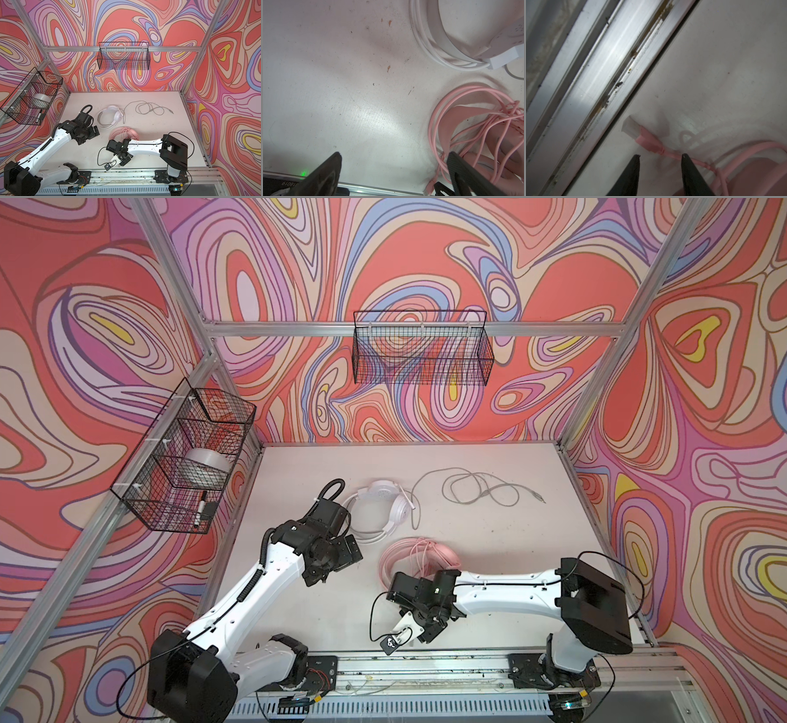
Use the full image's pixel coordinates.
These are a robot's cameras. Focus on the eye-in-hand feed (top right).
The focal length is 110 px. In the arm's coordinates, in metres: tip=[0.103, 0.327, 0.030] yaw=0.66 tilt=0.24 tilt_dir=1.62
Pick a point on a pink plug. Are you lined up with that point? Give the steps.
Pink plug: pixel (645, 137)
Going straight down, the gripper lands at: (657, 150)
Error right in the image ≈ -0.011 m
Error up in the image ≈ 0.016 m
Image right, in the arm's axes = (cos(yaw), sin(yaw)) = (cos(0.66), sin(0.66)) = (0.790, 0.613)
Image up, in the arm's axes = (-sin(yaw), cos(yaw)) = (-0.613, 0.790)
Move = error right * image right + error up * image up = -0.011 * (0.790, 0.613) + 0.016 * (-0.613, 0.790) = (-0.018, 0.006) m
Target = tip + move = (0.103, 0.327) + (-0.018, 0.006) = (0.085, 0.333) m
Distance to move = sqrt((-0.018)^2 + 0.006^2) = 0.019 m
Lined up (within 0.02 m)? 0.019 < 0.02, so yes
